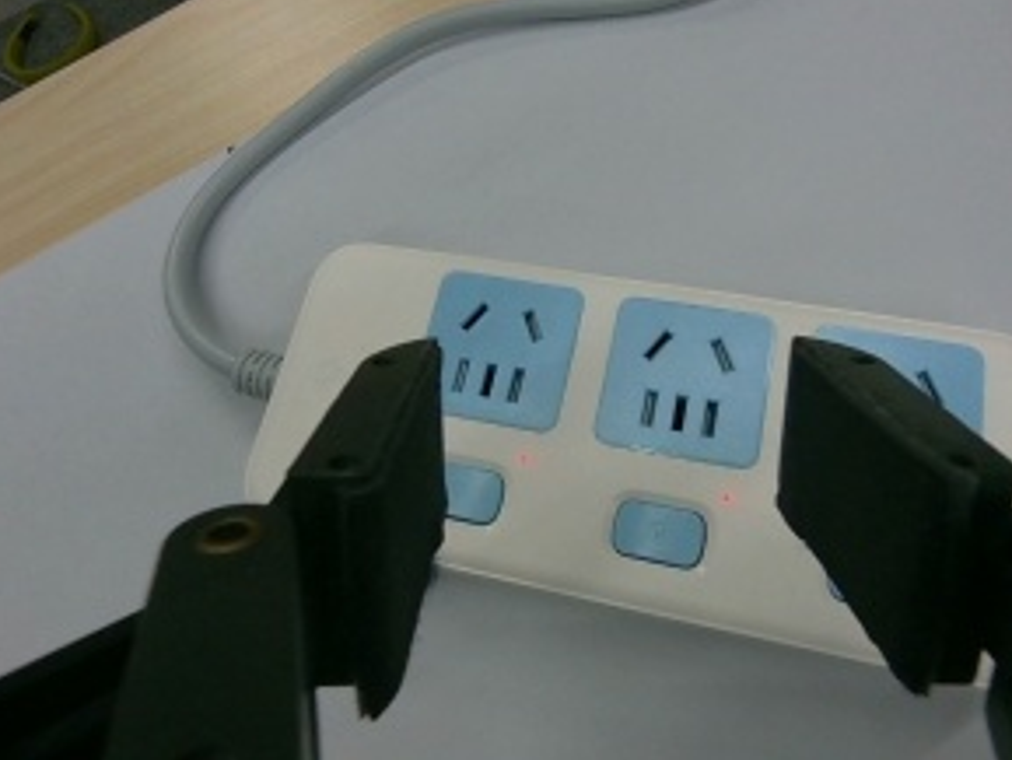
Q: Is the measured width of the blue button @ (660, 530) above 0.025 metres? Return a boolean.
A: false
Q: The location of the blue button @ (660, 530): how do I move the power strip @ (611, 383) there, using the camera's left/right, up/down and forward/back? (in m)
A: right by 0.009 metres, down by 0.028 metres, back by 0.013 metres
